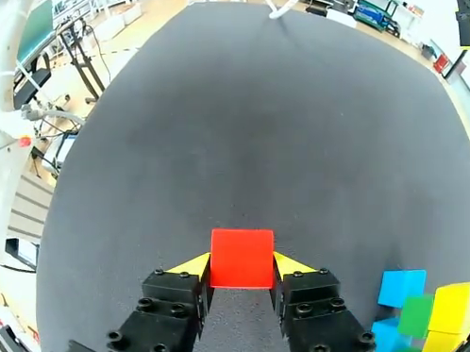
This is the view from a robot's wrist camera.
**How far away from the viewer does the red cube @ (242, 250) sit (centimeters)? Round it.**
around 9 centimeters

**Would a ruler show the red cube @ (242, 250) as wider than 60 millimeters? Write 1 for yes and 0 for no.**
0

